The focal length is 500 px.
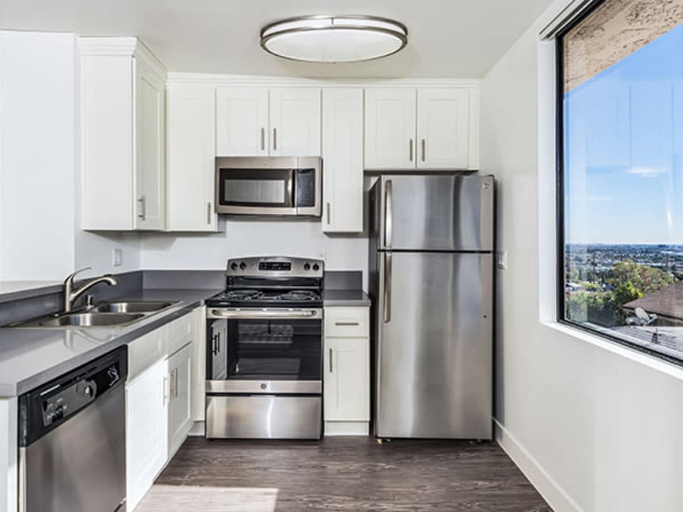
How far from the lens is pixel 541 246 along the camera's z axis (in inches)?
97.6

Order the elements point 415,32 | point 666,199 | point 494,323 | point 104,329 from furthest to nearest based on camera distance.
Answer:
point 494,323 > point 415,32 > point 104,329 > point 666,199

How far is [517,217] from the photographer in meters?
2.79

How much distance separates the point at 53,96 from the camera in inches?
107

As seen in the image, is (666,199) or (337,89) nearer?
(666,199)

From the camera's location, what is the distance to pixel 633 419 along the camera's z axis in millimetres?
1728

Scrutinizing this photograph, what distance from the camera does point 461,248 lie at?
119 inches

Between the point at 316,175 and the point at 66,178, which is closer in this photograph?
the point at 66,178

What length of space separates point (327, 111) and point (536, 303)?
6.17 ft

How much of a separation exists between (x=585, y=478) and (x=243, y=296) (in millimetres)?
2191

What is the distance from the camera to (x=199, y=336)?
3.12 m

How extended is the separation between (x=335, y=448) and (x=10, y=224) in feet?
7.35

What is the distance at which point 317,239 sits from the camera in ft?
12.4

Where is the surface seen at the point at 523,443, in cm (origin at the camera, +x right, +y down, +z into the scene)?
(99, 102, 273)

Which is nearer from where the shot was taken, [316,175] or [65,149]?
[65,149]

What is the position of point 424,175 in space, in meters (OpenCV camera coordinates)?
(0.63, -0.61, 3.80)

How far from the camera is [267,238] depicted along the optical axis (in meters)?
3.76

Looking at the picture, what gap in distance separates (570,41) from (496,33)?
0.45 metres

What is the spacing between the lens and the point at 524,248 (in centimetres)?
268

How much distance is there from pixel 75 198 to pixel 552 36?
2634mm

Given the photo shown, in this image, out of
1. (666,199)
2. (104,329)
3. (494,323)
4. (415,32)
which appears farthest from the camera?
(494,323)

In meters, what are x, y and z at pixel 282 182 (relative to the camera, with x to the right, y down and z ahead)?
(-0.40, -0.50, 3.39)

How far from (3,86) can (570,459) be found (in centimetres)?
339
